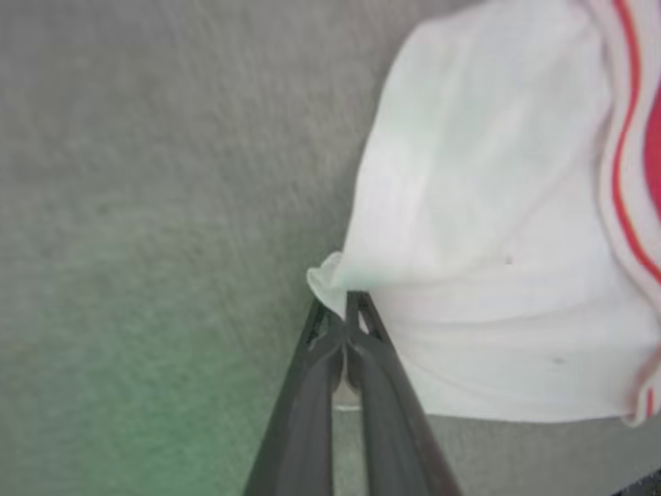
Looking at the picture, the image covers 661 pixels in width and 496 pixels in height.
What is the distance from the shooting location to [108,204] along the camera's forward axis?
8.2 centimetres

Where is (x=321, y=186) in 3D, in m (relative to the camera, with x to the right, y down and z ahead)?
(-0.002, -0.016, 0.088)

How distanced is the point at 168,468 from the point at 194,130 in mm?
90

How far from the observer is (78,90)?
0.257ft

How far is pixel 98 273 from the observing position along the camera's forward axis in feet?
0.28

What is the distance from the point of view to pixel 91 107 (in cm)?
7.9

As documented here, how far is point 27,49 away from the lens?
0.08m

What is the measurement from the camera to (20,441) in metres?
0.09

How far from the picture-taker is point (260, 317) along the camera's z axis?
0.09 m

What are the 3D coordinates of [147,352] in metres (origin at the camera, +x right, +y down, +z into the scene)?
(-0.047, 0.027, 0.088)

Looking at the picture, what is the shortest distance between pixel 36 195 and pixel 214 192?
0.135 feet

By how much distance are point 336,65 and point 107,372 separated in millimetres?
97

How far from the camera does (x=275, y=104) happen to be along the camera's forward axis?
8.4cm

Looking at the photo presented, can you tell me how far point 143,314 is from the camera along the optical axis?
0.283 ft

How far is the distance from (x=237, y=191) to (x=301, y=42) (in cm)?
4.1

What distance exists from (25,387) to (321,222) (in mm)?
86

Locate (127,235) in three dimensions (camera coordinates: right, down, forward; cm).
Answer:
(-4.9, -0.3, 8.3)

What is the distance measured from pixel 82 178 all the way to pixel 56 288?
2.7 cm
